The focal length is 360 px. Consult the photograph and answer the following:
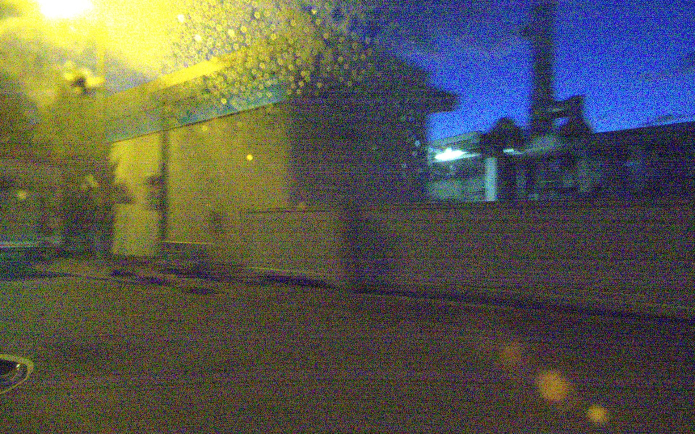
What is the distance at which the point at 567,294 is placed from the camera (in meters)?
6.52

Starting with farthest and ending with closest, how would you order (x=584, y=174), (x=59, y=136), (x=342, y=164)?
(x=584, y=174), (x=59, y=136), (x=342, y=164)

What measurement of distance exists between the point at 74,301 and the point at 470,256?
8136 millimetres

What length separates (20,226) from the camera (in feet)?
37.0

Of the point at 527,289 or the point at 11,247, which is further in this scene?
the point at 11,247

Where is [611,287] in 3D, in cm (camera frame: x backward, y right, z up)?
(-623, 463, -108)

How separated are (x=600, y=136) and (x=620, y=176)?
2.60 meters

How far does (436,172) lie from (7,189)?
94.5ft

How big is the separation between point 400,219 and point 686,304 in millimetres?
5112

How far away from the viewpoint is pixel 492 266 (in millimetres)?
7264

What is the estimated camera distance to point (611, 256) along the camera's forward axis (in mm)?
6233

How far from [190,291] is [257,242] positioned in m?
2.64

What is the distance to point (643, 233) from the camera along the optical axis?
601cm

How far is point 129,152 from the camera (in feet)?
59.1

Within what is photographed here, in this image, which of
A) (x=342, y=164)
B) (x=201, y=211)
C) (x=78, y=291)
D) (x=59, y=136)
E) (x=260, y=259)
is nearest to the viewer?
(x=78, y=291)

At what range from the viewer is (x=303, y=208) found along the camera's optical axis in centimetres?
980

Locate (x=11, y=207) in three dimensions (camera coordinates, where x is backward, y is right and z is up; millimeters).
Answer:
(-11113, -10532, 484)

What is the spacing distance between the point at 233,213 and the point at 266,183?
2.06 m

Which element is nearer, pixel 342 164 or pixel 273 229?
pixel 273 229

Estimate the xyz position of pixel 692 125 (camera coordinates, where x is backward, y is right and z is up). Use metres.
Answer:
(-17.68, 17.16, 4.70)

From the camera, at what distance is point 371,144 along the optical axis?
13793mm

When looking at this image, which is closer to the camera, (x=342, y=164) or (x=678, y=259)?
(x=678, y=259)

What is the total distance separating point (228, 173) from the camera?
1412cm
